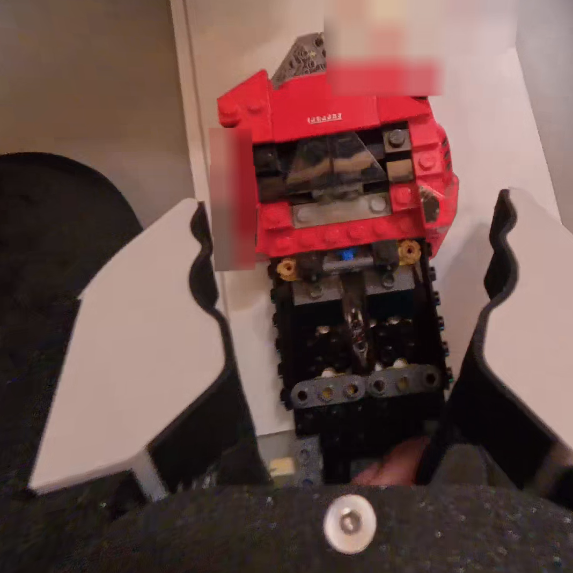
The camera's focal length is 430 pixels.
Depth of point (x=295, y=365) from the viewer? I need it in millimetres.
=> Maybe 153 millimetres.
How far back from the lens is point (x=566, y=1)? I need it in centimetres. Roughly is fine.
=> About 13 centimetres.
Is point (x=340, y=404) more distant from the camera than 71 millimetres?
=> Yes.
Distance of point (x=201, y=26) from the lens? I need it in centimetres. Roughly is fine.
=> Close to 17 centimetres.
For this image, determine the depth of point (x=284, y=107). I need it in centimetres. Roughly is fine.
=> Point (x=284, y=107) sits about 13 centimetres away.
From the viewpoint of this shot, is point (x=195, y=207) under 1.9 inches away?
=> No.
